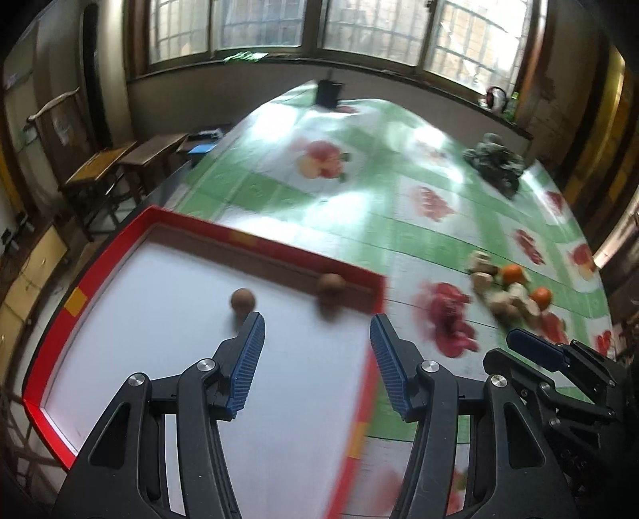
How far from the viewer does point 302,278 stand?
21.9cm

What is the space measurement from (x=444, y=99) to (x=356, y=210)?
3.837ft

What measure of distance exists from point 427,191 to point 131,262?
1.357 ft

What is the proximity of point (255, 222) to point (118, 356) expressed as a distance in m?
0.198

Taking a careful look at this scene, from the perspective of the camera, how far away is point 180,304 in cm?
18.3

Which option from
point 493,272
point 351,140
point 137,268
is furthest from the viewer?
point 351,140

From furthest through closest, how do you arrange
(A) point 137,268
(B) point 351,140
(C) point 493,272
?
(B) point 351,140 > (C) point 493,272 > (A) point 137,268

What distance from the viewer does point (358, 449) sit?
0.114 meters

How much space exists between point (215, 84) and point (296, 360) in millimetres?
1529

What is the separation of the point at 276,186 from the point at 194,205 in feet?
0.348

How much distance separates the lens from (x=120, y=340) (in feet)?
0.493

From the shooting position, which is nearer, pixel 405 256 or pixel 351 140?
pixel 405 256

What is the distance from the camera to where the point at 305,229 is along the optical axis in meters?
0.269

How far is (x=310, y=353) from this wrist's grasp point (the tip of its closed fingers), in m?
0.056

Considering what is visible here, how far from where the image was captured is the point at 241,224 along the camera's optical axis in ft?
0.861

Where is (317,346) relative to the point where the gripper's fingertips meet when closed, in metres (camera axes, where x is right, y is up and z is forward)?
(0.001, -0.029, 0.049)

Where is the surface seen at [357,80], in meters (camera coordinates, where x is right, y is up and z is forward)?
(0.207, 0.920, 0.983)

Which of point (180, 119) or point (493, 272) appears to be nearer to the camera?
point (493, 272)

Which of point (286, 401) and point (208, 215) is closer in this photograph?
point (286, 401)

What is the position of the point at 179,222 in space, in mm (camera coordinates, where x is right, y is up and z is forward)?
(-142, 41, 226)

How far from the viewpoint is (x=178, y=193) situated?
0.864ft

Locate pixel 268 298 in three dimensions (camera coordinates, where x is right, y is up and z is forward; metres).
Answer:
(-0.039, -0.030, 0.201)

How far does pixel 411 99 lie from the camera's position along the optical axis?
3.255 feet

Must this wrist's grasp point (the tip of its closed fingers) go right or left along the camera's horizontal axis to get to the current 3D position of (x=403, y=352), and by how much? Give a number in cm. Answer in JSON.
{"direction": "right", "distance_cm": 3.5}

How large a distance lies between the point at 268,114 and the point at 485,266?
40.4 centimetres

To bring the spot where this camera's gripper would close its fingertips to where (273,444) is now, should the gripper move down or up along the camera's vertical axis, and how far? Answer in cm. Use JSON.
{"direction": "down", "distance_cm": 8.5}

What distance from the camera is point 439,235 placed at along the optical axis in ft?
0.952
